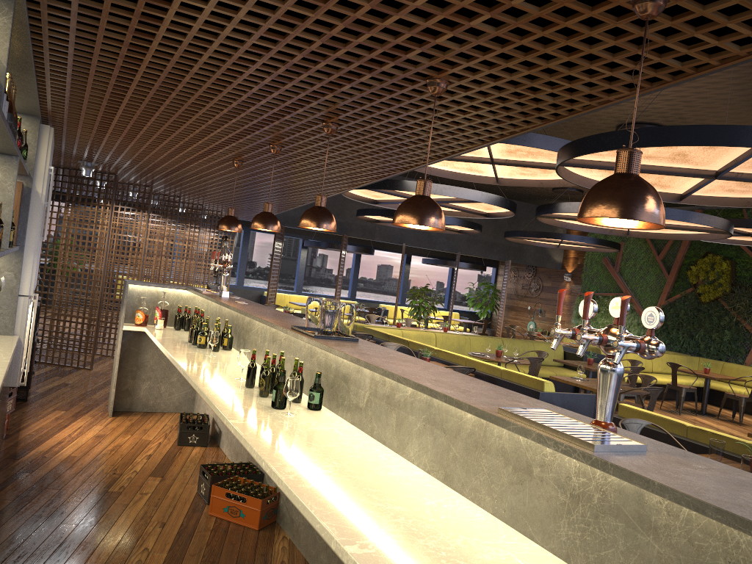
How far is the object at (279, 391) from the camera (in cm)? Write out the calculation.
Edges: (281, 369), (281, 409)
Real span ≈ 23.0 cm
Apparent span = 409 − 369 = 40 px
Focal length ≈ 650 px
Depth = focal length × real span ÷ apparent span = 650 × 23.0 ÷ 40 = 373.8 cm
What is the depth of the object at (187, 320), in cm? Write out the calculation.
Edges: (187, 306), (186, 331)
Real span ≈ 26.9 cm
Apparent span = √((187 − 186)² + (331 − 306)²) = 25 px
Depth = focal length × real span ÷ apparent span = 650 × 26.9 ÷ 25 = 699.4 cm
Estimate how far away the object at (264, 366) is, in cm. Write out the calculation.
Edges: (269, 351), (259, 388)
Real span ≈ 25.7 cm
Apparent span = √((269 − 259)² + (388 − 351)²) = 38 px
Depth = focal length × real span ÷ apparent span = 650 × 25.7 ÷ 38 = 439.6 cm
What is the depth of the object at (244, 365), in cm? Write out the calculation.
Edges: (245, 348), (242, 382)
Real span ≈ 23.3 cm
Apparent span = √((245 − 242)² + (382 − 348)²) = 34 px
Depth = focal length × real span ÷ apparent span = 650 × 23.3 ÷ 34 = 445.4 cm
